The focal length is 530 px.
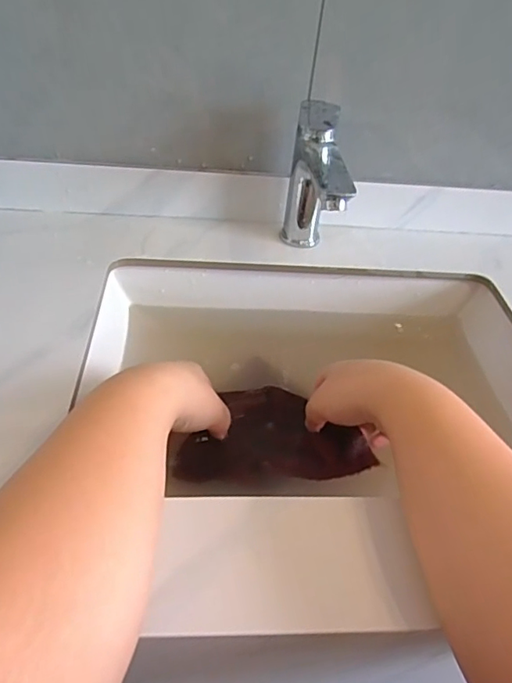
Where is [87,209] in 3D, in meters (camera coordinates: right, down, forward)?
(-0.209, -0.164, 0.659)

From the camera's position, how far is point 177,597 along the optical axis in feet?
1.048

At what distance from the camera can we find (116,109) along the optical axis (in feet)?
1.934

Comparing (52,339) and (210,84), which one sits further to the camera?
(210,84)

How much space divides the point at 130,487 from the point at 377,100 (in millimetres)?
513

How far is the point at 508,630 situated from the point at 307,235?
46.7 cm

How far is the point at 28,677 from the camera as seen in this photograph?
0.762 ft

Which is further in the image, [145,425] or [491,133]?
[491,133]

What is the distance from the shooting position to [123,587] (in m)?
0.280

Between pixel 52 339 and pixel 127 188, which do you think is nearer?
pixel 52 339

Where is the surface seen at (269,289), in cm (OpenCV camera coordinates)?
(1.6, -6.2, 62.8)

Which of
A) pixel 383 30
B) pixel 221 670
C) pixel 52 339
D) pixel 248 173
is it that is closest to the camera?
pixel 221 670

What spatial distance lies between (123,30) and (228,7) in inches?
4.28

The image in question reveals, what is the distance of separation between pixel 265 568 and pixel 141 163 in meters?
0.480

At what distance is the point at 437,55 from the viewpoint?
1.925 ft

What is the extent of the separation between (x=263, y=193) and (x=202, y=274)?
0.433ft

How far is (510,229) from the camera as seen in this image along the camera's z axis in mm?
712

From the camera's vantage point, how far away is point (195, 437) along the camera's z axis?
49.3cm

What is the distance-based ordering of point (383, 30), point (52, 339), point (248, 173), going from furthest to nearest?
1. point (248, 173)
2. point (383, 30)
3. point (52, 339)

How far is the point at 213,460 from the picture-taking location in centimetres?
48.7

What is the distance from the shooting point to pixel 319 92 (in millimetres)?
588

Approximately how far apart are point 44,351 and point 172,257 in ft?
0.611

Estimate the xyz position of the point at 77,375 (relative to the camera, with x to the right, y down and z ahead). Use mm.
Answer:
(-155, 30, 461)
